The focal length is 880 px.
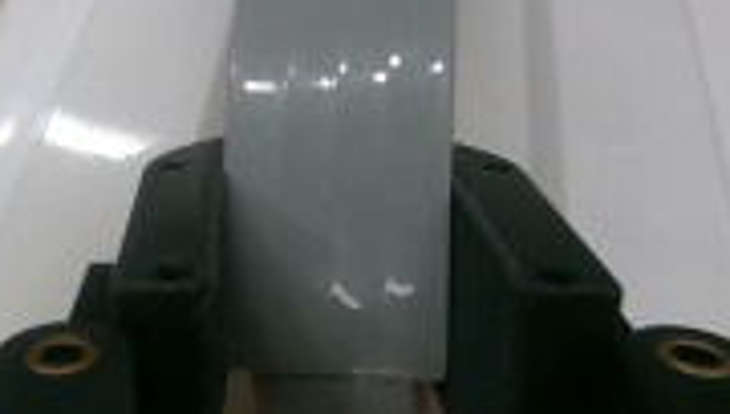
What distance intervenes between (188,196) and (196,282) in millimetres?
17

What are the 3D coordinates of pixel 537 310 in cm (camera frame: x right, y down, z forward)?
(1.4, 0.8, 7.5)

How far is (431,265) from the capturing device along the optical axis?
9.5cm

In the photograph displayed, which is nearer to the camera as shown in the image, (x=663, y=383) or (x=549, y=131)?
(x=663, y=383)

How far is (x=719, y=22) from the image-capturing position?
161mm

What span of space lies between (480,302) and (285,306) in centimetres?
2.3

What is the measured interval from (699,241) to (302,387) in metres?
0.056

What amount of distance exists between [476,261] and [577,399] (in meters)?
0.016

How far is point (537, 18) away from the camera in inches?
6.27

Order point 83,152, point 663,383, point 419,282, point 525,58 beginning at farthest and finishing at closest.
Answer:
point 525,58
point 83,152
point 419,282
point 663,383

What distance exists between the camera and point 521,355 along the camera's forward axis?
3.02 inches

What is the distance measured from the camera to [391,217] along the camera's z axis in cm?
9.6

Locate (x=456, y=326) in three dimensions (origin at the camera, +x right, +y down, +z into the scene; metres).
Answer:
(0.009, 0.012, 0.092)

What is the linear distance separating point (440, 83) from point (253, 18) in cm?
2.5

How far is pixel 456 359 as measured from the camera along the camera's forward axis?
0.300 ft

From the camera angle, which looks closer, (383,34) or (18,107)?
(383,34)

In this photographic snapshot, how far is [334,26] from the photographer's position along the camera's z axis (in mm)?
103

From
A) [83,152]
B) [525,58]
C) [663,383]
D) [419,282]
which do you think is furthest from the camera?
[525,58]

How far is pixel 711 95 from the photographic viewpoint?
5.68 inches

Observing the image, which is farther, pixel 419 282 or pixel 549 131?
pixel 549 131

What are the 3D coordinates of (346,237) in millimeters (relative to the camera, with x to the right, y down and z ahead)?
(-2, 3, 97)

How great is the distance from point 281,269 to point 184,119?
0.041m

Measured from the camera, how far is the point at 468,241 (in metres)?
0.089
